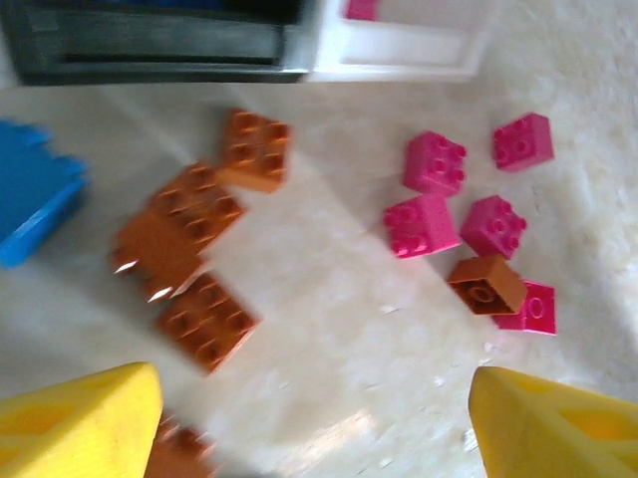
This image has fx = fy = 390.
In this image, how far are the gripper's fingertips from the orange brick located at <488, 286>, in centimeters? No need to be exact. 17
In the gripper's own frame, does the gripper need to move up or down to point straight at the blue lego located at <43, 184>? up
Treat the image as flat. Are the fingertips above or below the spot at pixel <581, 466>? above
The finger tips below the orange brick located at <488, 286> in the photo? yes
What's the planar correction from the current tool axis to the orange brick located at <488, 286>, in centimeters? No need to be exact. 10 to the right and 5 down
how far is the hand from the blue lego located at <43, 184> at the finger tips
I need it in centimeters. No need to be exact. 11
